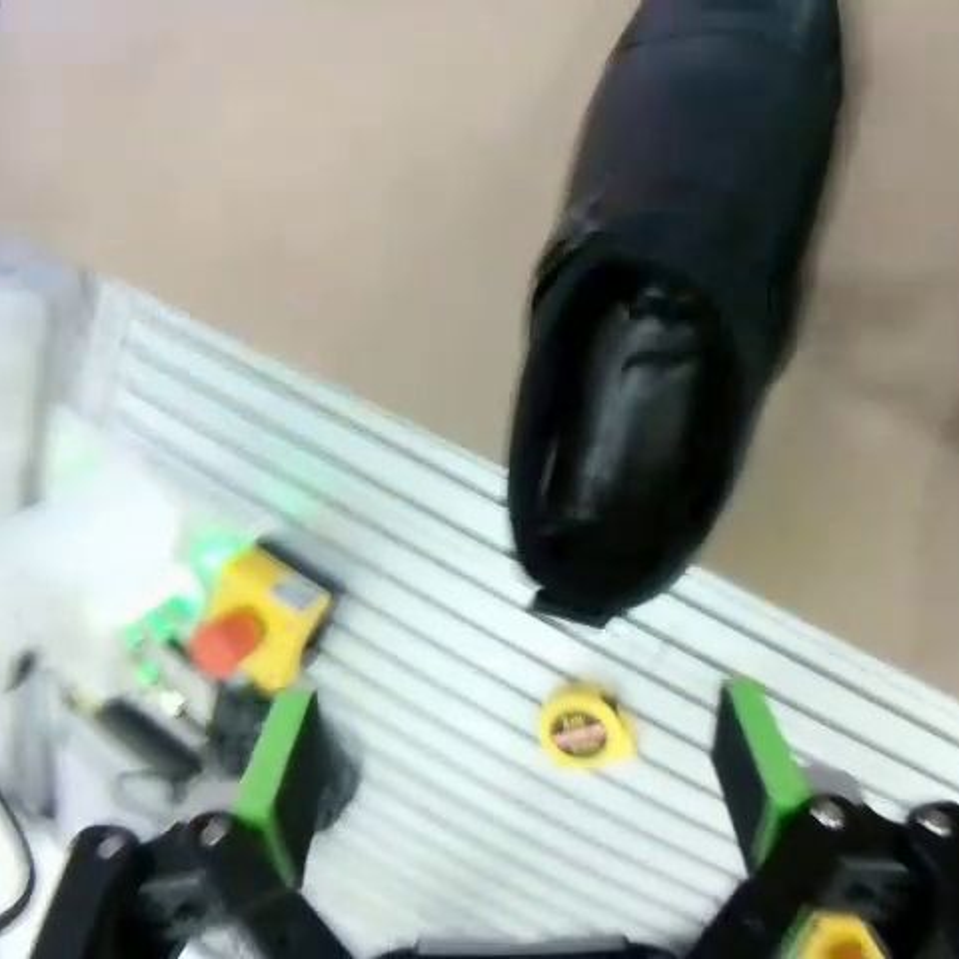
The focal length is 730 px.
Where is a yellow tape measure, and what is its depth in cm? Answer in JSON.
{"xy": [586, 734], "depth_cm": 46.2}
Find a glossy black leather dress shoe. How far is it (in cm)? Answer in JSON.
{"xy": [672, 264], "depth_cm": 17.0}
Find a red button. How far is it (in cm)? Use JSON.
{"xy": [226, 638], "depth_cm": 44.5}
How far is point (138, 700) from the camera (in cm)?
59.4
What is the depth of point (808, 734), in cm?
43.7
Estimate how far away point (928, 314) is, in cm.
23.8
